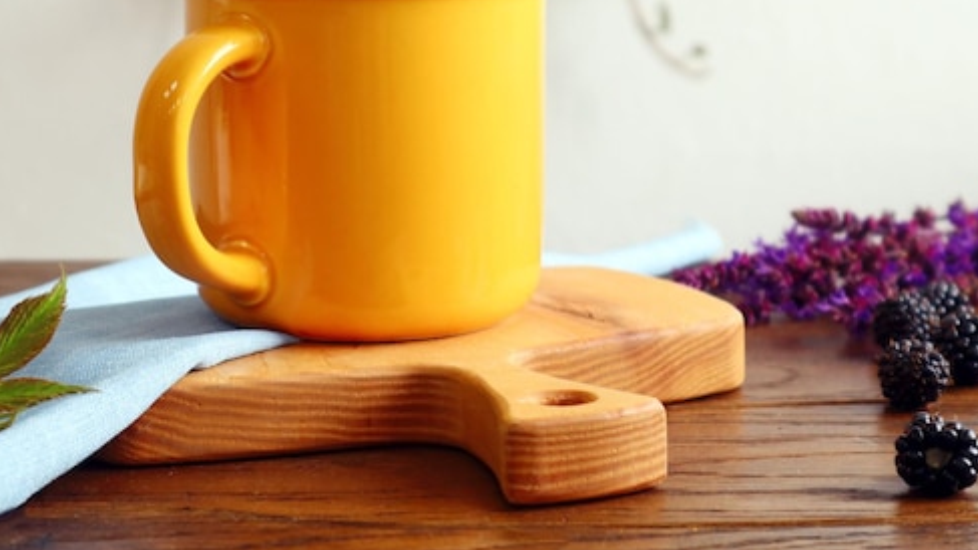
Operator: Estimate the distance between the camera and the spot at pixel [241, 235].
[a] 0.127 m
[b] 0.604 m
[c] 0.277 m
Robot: [b]
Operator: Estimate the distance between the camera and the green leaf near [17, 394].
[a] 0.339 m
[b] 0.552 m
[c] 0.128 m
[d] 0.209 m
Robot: [b]
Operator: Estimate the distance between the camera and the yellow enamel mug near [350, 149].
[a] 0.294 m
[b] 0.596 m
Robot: [b]
